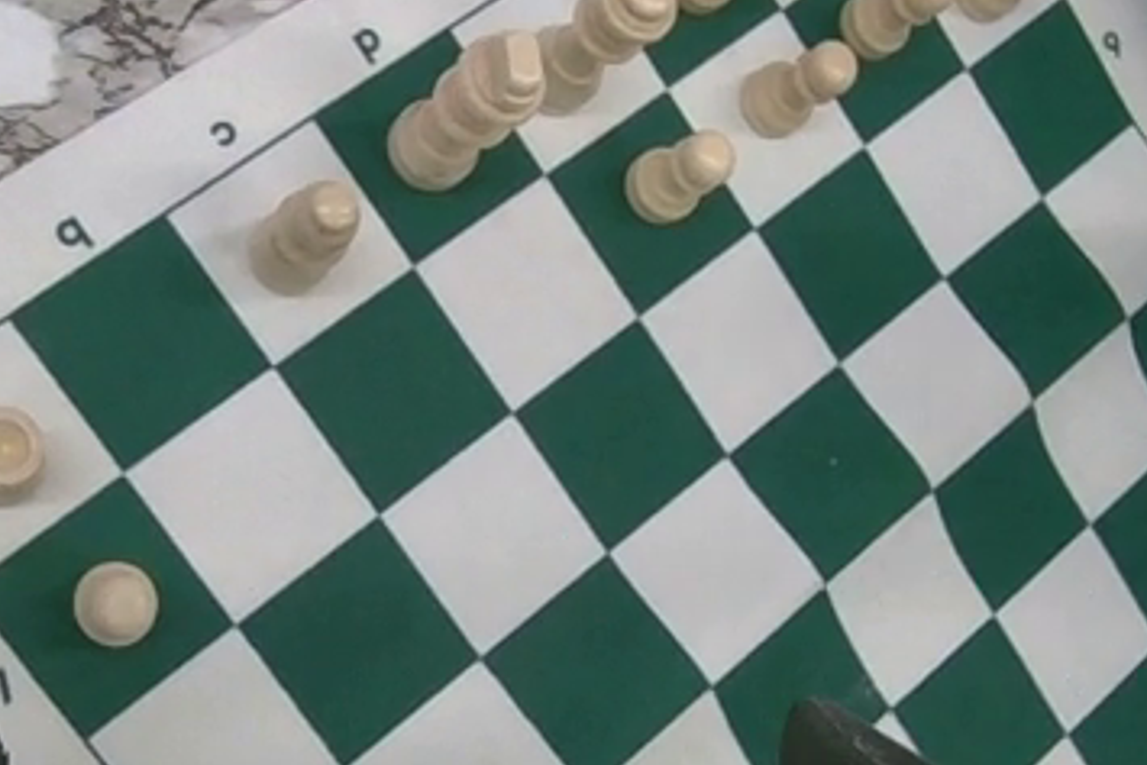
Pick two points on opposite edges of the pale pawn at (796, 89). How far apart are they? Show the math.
Physical size ≈ 2.8 cm
Edges: (744, 116), (856, 60)
Apparent size = √((856 - 744)² + (116 - 60)²) = 125 px
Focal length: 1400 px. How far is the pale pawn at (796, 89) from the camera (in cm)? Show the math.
Depth = focal length × physical size / apparent size = 1400 × 2.8 / 125 = 31.4 cm
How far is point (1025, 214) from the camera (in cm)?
34.3
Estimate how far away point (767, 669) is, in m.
0.316
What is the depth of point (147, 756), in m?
0.273
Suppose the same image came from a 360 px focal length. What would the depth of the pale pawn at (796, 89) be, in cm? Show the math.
Depth = focal length × physical size / apparent size = 360 × 2.8 / 125 = 8.1 cm
